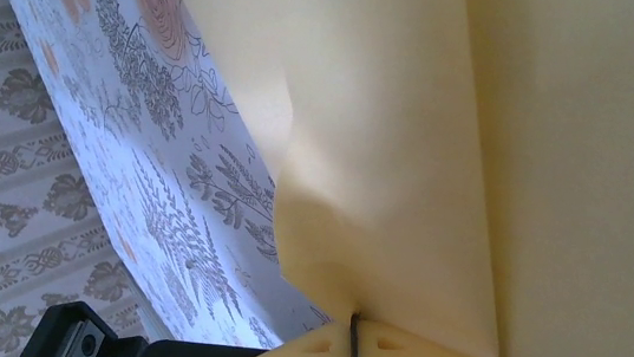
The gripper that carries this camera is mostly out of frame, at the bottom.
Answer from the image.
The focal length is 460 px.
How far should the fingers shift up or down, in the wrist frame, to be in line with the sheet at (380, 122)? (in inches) 1.9 up
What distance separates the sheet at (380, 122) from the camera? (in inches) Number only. 2.8
